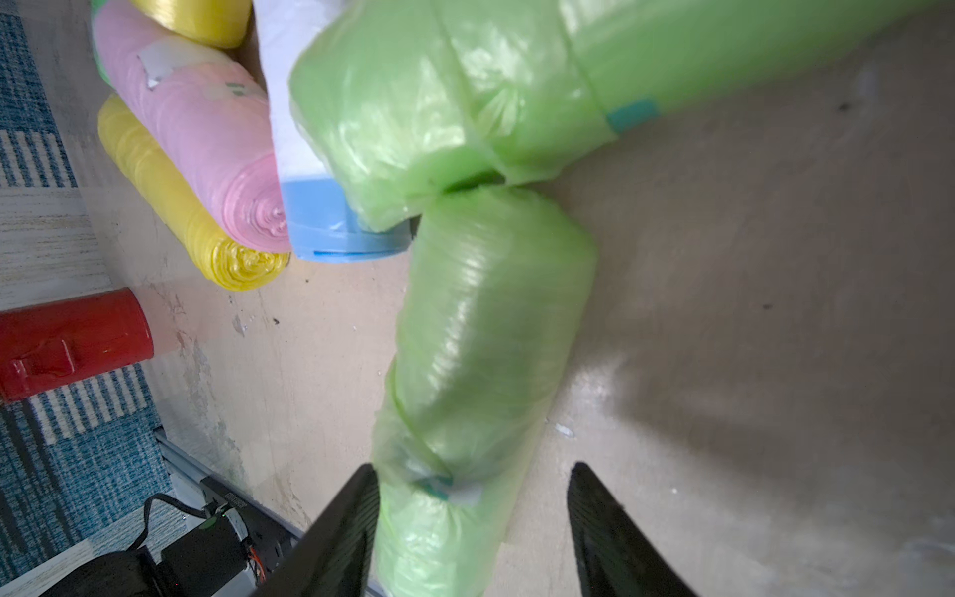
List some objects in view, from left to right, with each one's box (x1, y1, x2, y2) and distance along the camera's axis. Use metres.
- pink plastic bag roll: [93, 0, 290, 252]; 0.134 m
- yellow plastic bag roll: [98, 95, 289, 291]; 0.176 m
- blue plastic bag roll: [254, 0, 411, 262]; 0.112 m
- green plastic bag roll: [290, 0, 934, 231]; 0.072 m

